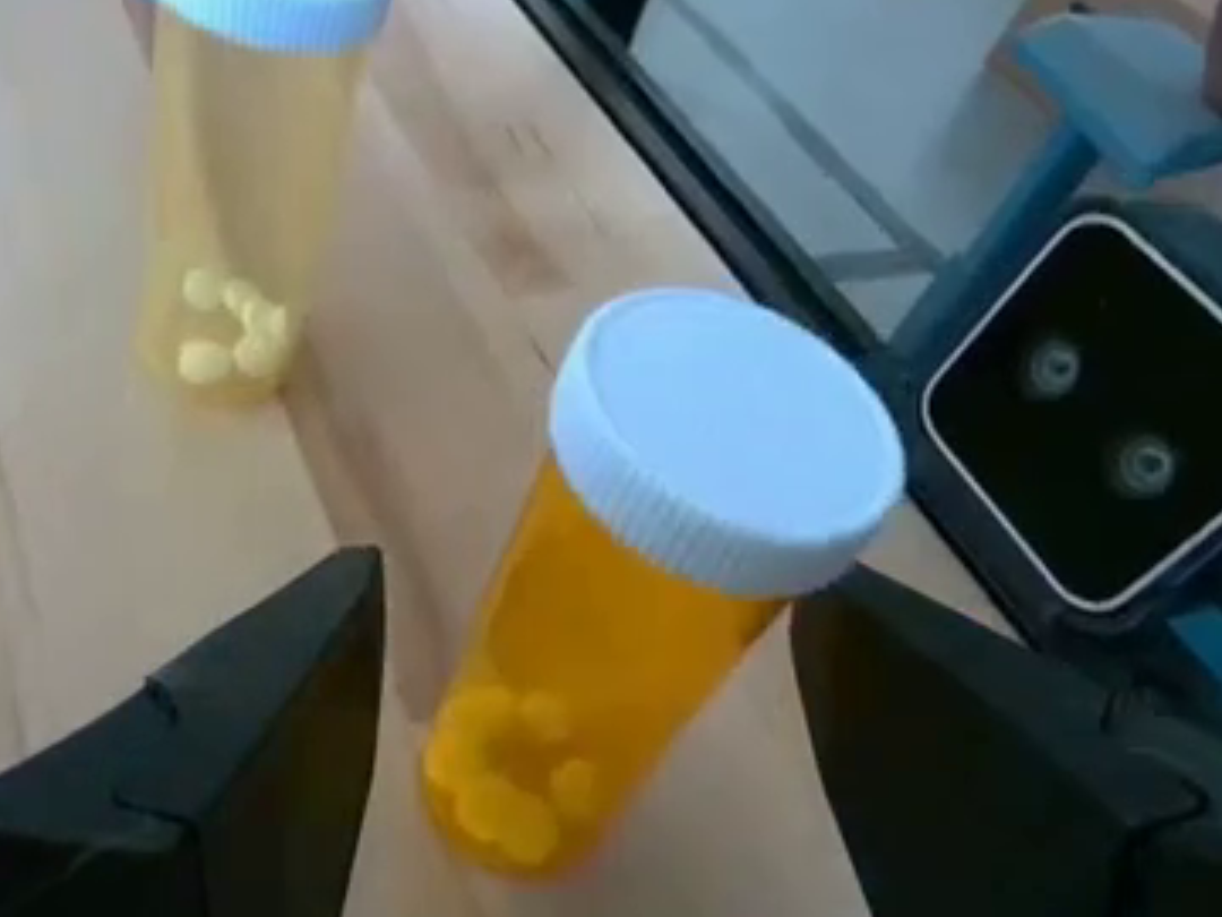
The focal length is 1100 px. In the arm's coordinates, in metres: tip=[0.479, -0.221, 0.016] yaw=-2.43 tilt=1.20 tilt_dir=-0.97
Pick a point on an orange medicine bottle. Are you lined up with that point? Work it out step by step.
Orange medicine bottle: at (717, 483)
Spot straight below the gripper: (611, 604)
Error right in the picture ≈ -0.005 m (measured parallel to the ground, though from here the point appears right of the landing spot)
Error up in the picture ≈ -0.018 m (measured parallel to the ground, though from here the point appears above the landing spot)
Picture right, in the arm's axes = (cos(yaw), sin(yaw)) = (cos(-2.43), sin(-2.43)) = (-0.757, -0.653)
Picture up, in the arm's axes = (-sin(yaw), cos(yaw)) = (0.653, -0.757)
Move = error right · picture right + error up · picture up = -0.005 · (-0.757, -0.653) + (-0.018) · (0.653, -0.757) = (-0.008, 0.017) m
Target = tip + move = (0.479, -0.221) + (-0.008, 0.017) = (0.471, -0.204) m
Length of the move = √((-0.008)² + 0.017²) = 0.019 m
Lined up (within 0.02 m)? 0.019 < 0.02, so yes
